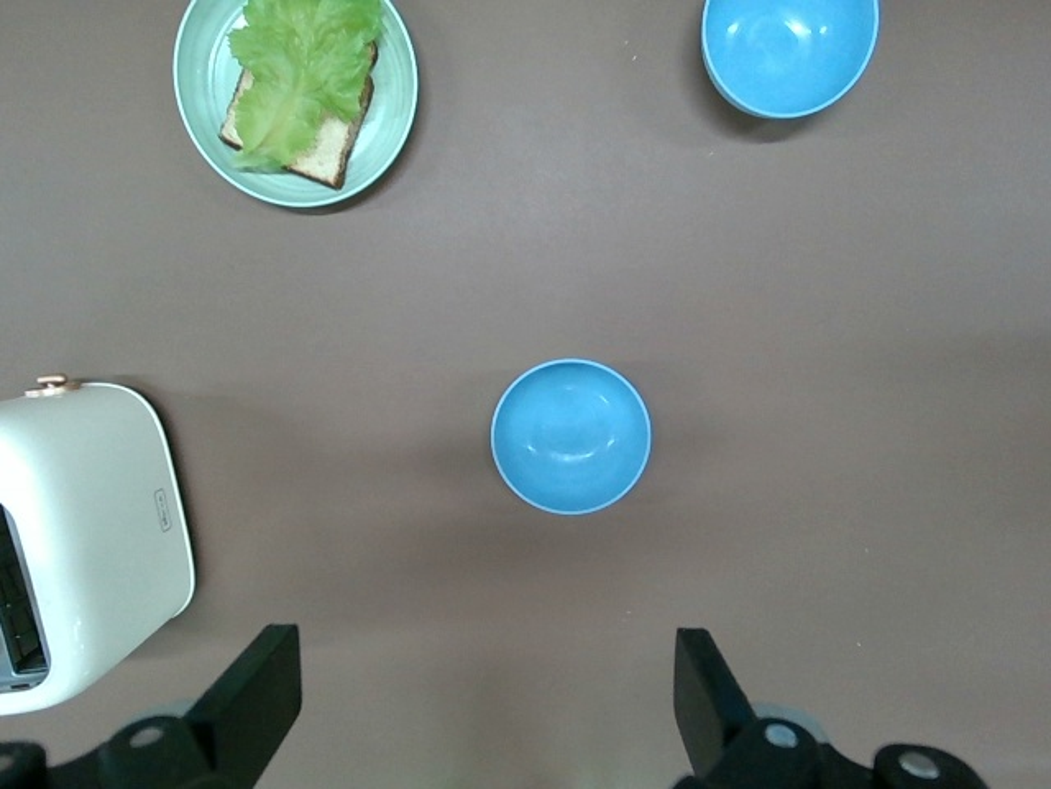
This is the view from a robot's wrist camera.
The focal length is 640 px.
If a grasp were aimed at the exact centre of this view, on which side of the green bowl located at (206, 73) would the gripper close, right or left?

right

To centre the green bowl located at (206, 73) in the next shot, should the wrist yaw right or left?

left

